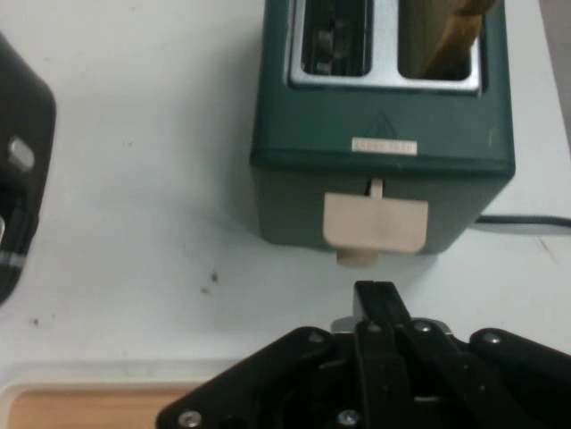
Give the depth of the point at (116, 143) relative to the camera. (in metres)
0.443 metres.
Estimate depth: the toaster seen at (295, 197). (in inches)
11.7 inches.
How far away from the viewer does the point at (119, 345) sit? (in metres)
0.393 metres.
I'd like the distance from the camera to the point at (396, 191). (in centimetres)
27.5 centimetres.
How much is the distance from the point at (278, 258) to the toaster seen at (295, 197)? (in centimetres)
12.0 centimetres.
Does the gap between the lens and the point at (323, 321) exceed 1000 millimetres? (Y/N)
N.
